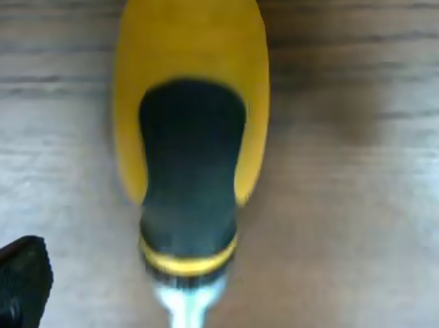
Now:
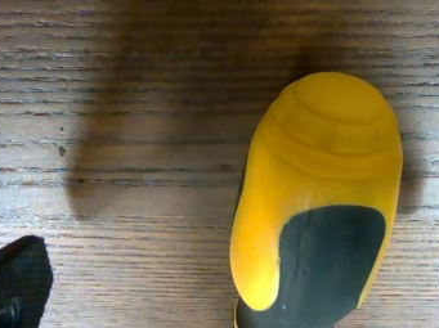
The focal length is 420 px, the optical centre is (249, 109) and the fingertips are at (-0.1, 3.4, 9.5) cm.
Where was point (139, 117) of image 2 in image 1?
[33, 23]
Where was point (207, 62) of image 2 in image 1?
out of view
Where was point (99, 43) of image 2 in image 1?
out of view
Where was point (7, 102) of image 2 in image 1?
out of view
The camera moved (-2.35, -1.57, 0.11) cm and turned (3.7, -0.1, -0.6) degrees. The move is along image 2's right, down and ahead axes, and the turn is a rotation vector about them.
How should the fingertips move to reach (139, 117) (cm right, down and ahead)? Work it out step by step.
Same point in image 1: (33, 23)
Lens distortion: small
Corrected for the turn = (33, 23) rotated by (-3.7, 0.1, 0.6) degrees = (37, 49)
Shift in x = 37 - 139 = -102 px
Pixels from centre = 37 - 249 = -212 px
Depth = (focal length · move right - pixels from centre · move ahead) / shift = (420 · (-2.35) - (-212) · 0.11) / (-102) = (-987 - (-23.32)) / (-102) = -963.68 / (-102) = 9.4 cm
Right of the camera = (x - centre x) · depth / focal length = (139 - 249) · 9.4 / 420 = -2.5 cm
Down from the camera = (y - centre y) · depth / focal length = (117 - 109) · 9.4 / 420 = 0.2 cm
From the fingertips = (right, down, depth) - fingertips = (-2.5, 0.2, 9.4) - (-0.1, 3.4, 9.5) = (-2.4, -3.2, -0.1) cm
Between the fingers? no
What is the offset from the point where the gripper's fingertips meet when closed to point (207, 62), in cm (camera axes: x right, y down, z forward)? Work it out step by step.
Same point in image 1: out of view, so can't triangulate
Depth by eye ≈ 8.7 cm
Right of the camera = (x - centre x) · depth / focal length = (207 - 249) · 8.7 / 420 = -0.9 cm
Down from the camera = (y - centre y) · depth / focal length = (62 - 109) · 8.7 / 420 = -1.0 cm
From the fingertips = (right, down, depth) - fingertips = (-0.9, -1.0, 8.7) - (-0.1, 3.4, 9.5) = (-0.8, -4.4, -0.8) cm
Between the fingers? no
